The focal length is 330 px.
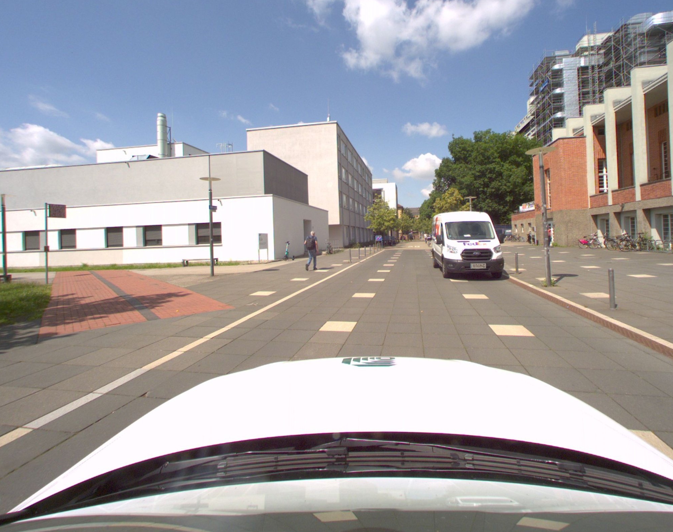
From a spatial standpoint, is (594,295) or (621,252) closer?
(594,295)

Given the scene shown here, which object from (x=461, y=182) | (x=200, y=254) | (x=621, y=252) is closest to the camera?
(x=621, y=252)

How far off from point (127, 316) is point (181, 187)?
2207 centimetres

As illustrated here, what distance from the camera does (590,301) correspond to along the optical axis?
21.4 ft

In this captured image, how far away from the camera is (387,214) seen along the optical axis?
39157 mm

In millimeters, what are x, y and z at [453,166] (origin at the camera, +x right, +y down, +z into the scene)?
(22206, -18442, 58163)

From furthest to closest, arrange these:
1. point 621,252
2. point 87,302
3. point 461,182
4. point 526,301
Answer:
point 461,182, point 621,252, point 87,302, point 526,301

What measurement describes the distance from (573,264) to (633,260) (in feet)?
10.2

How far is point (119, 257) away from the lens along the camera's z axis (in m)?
25.3

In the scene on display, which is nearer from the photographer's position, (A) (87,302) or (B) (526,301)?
(B) (526,301)

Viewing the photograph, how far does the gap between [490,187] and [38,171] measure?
56.7m

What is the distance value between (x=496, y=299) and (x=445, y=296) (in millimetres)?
1166

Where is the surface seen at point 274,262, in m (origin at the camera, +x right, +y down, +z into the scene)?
(-3.65, -0.27, 20.15)

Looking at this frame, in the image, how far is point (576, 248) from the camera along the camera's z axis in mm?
23053

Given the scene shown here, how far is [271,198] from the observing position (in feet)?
72.8

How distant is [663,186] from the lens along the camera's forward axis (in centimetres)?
1687

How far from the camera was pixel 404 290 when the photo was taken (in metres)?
8.88

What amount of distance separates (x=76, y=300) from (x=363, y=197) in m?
53.8

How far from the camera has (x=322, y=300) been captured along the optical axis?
795cm

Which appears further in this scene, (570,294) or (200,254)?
(200,254)

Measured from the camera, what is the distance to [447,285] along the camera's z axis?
30.9ft

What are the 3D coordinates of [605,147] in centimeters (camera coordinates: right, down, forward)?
(2184, -943, 2380)

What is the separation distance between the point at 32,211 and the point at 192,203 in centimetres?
1351
